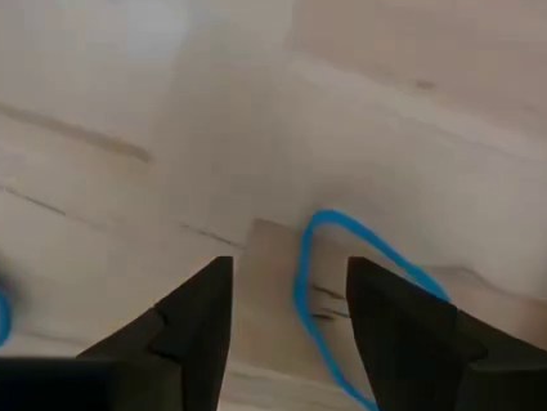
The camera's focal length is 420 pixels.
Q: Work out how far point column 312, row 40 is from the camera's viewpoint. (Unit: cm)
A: 11 centimetres
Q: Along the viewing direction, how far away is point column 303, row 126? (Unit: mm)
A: 112 millimetres
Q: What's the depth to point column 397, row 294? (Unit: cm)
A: 8 centimetres
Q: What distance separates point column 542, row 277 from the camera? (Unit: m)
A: 0.13 metres
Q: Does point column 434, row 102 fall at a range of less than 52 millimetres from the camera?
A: No
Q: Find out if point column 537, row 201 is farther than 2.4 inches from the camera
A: Yes
